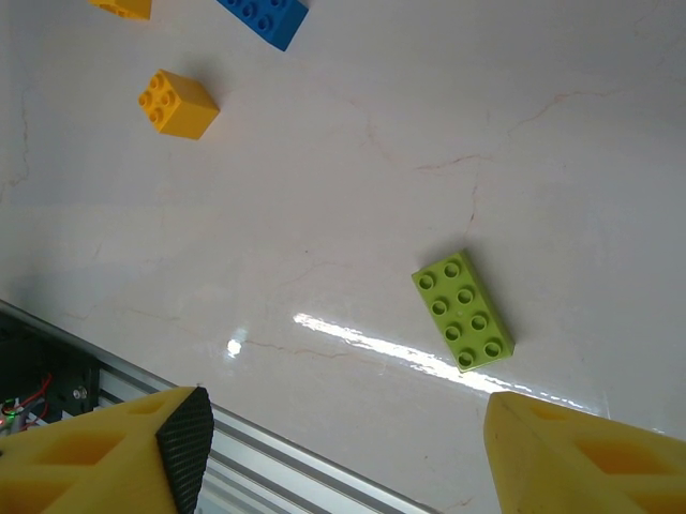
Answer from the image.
Please determine whether point [284, 465] is closer to the camera than point [604, 444].
[A] Yes
[B] No
=> [B]
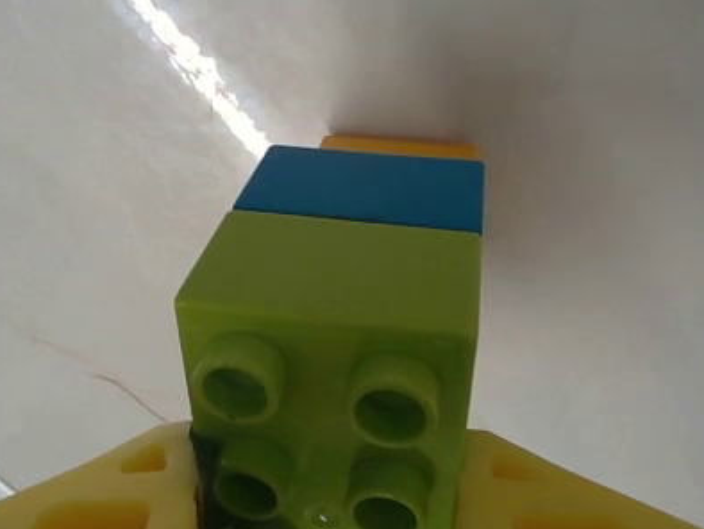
Please determine whether point [251, 467] is closer to the camera than point [604, 142].
[A] No
[B] Yes
=> [B]
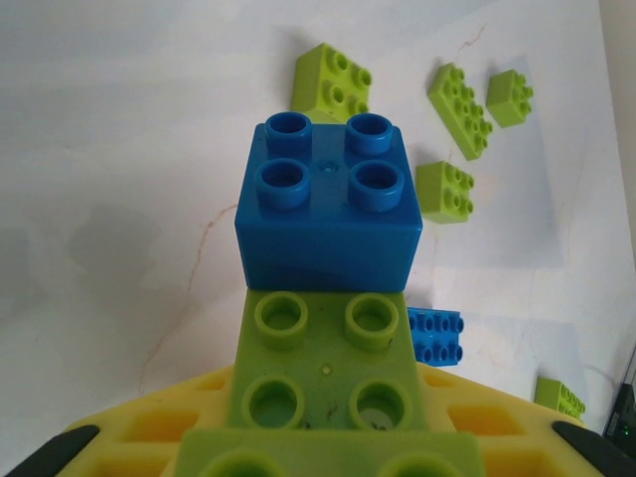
Please determine whether point [319, 219] is closer to the camera than point [545, 320].
[A] No
[B] Yes
=> [B]
